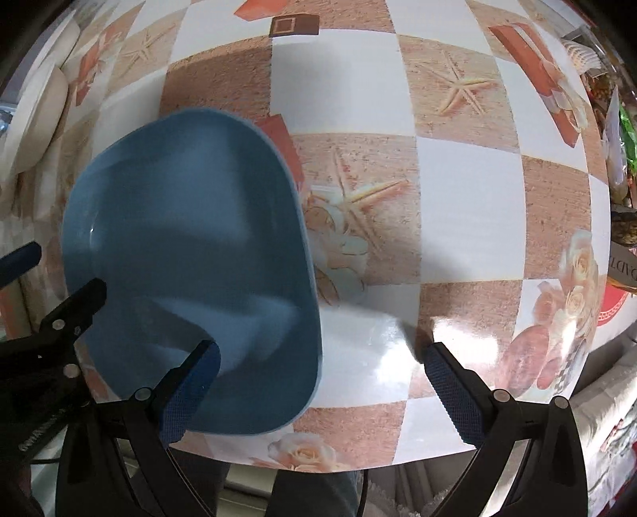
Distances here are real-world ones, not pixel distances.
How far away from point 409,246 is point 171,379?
0.115 metres

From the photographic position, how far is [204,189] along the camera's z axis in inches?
4.36

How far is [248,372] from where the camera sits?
12.8cm

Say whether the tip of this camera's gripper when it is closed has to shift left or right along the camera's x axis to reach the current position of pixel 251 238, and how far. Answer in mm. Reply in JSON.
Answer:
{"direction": "left", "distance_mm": 34}

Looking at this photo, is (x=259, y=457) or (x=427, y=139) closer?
(x=427, y=139)

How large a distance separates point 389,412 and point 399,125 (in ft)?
0.509

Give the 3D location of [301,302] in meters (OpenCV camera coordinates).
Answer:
(-0.008, 0.016, 0.117)

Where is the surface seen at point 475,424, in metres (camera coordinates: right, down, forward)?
(0.049, 0.048, 0.052)

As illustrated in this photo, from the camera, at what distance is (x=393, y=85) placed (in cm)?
9.0

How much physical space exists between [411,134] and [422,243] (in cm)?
5.2

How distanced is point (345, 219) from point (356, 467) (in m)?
0.173

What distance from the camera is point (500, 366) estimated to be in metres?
0.112

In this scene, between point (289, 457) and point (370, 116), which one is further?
point (289, 457)

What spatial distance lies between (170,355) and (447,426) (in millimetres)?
191

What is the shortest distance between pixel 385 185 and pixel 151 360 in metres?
0.177

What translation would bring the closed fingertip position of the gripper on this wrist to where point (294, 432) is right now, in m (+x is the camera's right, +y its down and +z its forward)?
(-0.017, 0.069, 0.002)

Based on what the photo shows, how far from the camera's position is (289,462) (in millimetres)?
136

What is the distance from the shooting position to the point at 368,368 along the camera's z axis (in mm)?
118

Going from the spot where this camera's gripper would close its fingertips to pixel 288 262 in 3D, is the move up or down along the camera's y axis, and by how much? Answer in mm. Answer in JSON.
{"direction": "up", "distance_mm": 40}

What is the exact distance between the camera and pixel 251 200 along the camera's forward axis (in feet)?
0.366

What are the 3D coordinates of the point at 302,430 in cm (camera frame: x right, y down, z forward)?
(-1.0, 10.2, 13.1)

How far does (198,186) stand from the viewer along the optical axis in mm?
111

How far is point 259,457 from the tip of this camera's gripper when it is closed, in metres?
0.113

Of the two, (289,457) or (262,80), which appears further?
(289,457)

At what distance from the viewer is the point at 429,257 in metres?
0.105
